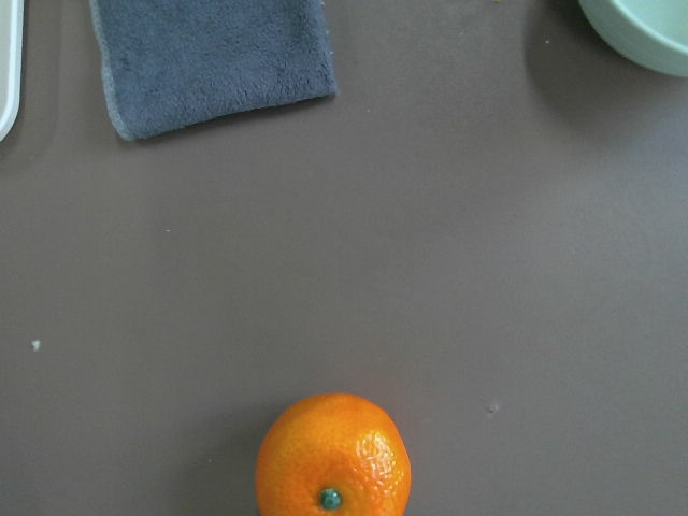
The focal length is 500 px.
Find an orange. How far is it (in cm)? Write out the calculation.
Position in the image: (333, 457)
Edges: (258, 454), (406, 454)
Span in pixels = 406 - 258 = 148 px
Real span ~ 6.7 cm
Depth = focal length * real span / span in pixels = 500 * 6.7 / 148 = 22.6 cm
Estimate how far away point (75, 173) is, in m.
0.28
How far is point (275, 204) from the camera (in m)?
0.27
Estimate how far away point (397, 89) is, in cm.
27.2
